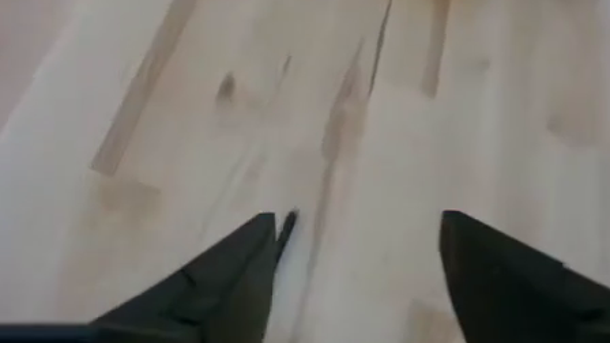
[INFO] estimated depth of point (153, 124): 23.1 centimetres.
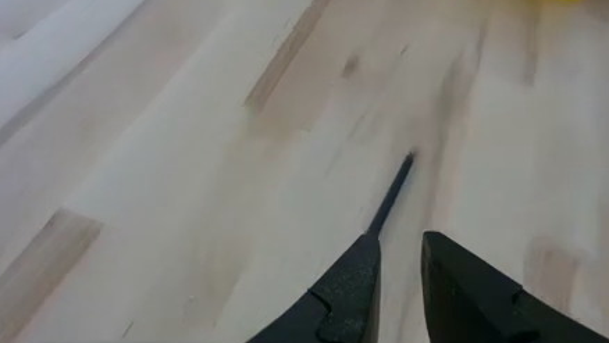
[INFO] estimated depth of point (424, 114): 27.9 centimetres.
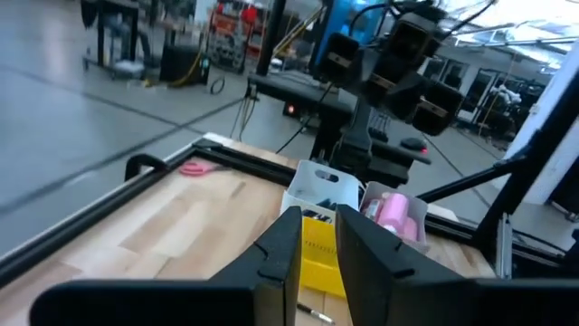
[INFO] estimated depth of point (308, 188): 68.1 centimetres.
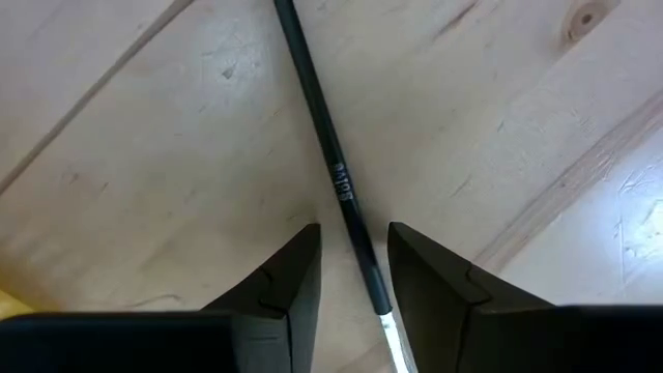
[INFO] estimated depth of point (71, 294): 10.3 centimetres.
